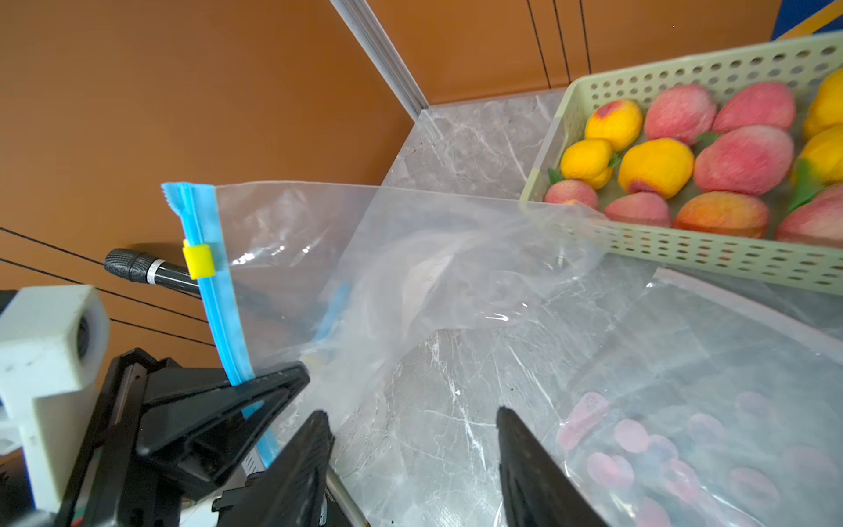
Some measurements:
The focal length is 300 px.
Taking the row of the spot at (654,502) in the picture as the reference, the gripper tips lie above it.
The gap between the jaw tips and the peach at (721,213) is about 34 cm.
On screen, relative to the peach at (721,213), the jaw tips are lower.
